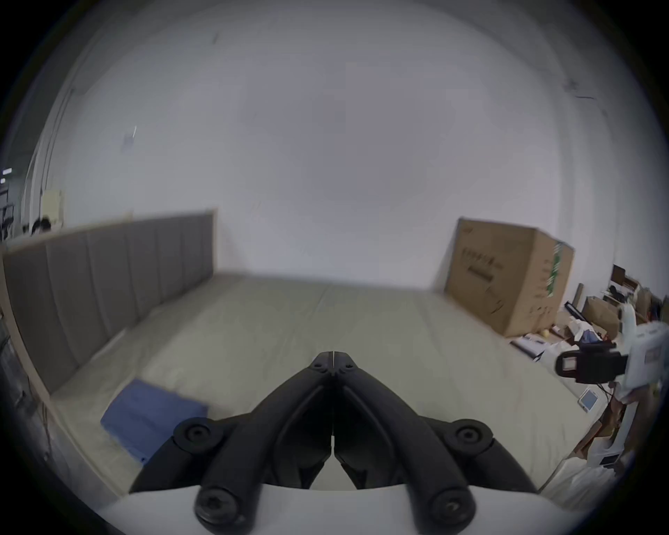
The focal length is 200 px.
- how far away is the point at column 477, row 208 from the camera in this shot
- The point at column 477, row 208 sits about 107.7 centimeters away.
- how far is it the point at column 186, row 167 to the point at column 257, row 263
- It comes to 83.9 centimeters.
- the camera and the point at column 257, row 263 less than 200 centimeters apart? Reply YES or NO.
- YES.
